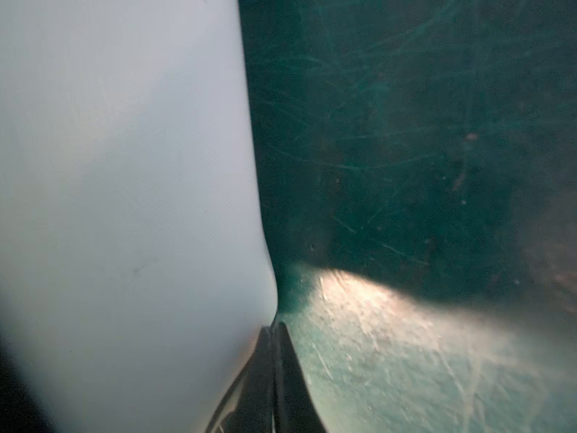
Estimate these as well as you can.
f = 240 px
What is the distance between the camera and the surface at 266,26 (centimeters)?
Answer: 8 centimeters or so.
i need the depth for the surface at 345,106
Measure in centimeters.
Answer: I'd estimate 8 centimeters.
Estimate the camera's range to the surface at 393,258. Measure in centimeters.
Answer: Roughly 9 centimeters.
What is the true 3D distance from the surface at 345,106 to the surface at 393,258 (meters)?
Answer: It comes to 0.05 meters.
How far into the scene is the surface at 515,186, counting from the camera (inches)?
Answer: Around 3 inches.
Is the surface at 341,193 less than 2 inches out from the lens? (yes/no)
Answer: no
